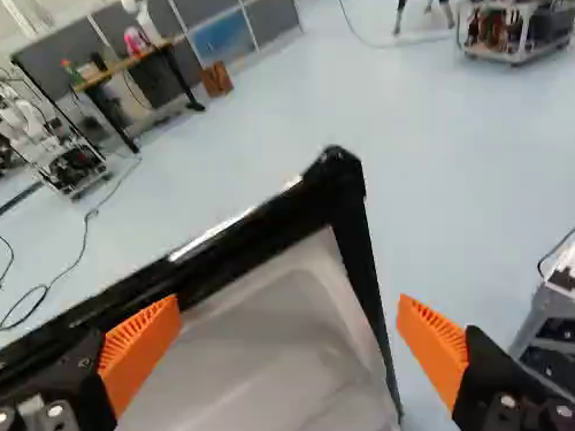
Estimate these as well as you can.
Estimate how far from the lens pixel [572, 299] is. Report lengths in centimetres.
about 29 centimetres
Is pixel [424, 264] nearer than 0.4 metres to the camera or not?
no
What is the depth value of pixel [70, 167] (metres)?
about 2.64 metres
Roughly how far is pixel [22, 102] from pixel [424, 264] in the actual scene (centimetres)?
about 306 centimetres
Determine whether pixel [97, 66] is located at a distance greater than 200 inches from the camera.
no
